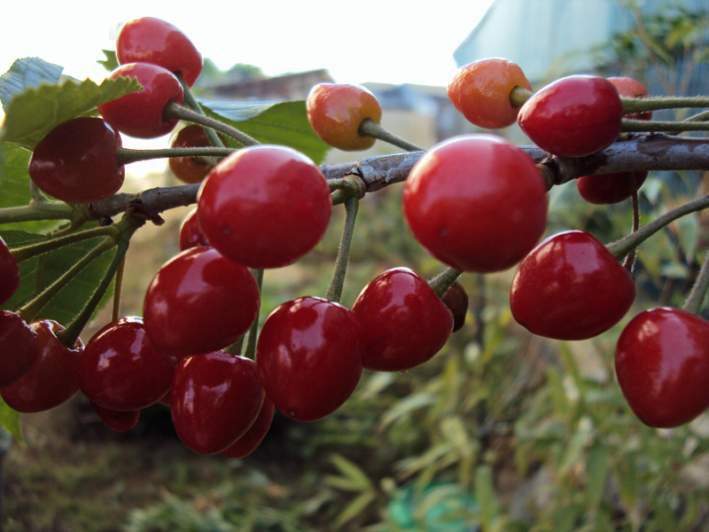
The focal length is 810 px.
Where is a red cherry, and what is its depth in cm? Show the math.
Position in the image: (476, 202)
Edges: (409, 176), (543, 230)
Size in pixels = √((543 − 409)² + (230 − 176)²) = 144 px
True size ≈ 1.7 cm
Distance from the camera = focal length × true size / size in pixels = 810 × 1.7 / 144 = 9.6 cm
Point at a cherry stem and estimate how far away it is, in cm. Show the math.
Position in the image: (105, 282)
Edges: (66, 345), (136, 218)
Size in pixels = √((136 − 66)² + (345 − 218)²) = 145 px
True size ≈ 2.2 cm
Distance from the camera = focal length × true size / size in pixels = 810 × 2.2 / 145 = 12.3 cm
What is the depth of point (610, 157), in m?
0.12
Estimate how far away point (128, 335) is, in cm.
12.7
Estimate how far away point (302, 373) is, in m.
0.11
